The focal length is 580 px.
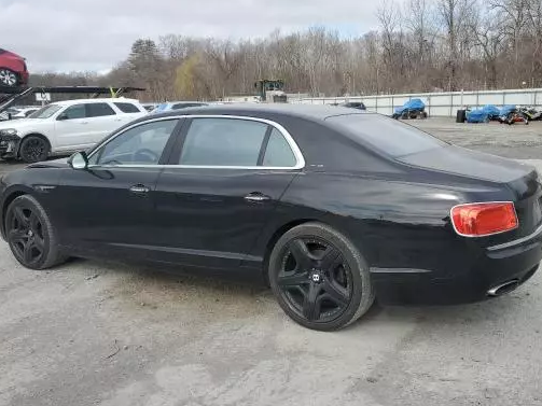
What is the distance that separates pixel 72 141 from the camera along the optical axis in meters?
16.9

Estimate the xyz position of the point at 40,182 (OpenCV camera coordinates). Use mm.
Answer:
(-2124, -187, 5442)

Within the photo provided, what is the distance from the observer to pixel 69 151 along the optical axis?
1721cm

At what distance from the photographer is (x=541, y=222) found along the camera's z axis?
392 cm

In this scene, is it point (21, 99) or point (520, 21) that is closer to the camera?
point (21, 99)

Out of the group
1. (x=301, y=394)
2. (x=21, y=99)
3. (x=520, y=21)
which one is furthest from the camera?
(x=520, y=21)

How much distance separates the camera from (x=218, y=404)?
3.11 m

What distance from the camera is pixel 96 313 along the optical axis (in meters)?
4.49

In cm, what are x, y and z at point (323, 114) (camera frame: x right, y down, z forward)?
(40, -66, 436)

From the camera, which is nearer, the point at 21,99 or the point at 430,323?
the point at 430,323

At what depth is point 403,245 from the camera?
3.52 meters

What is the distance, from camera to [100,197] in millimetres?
4929

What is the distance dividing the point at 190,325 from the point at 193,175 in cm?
112

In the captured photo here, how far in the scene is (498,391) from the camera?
3081mm

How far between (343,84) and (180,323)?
2952 inches

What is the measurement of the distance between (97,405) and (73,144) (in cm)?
1479

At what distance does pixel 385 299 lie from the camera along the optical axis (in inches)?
145

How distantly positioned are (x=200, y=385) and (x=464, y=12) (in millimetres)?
74284

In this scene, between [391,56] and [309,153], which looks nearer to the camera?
[309,153]

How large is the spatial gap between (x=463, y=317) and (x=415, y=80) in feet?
221

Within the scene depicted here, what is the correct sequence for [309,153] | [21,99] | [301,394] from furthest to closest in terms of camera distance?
[21,99] → [309,153] → [301,394]

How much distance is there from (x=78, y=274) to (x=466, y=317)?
3.48 meters

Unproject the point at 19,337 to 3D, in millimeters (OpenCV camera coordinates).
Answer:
(-1759, 945, 4116)
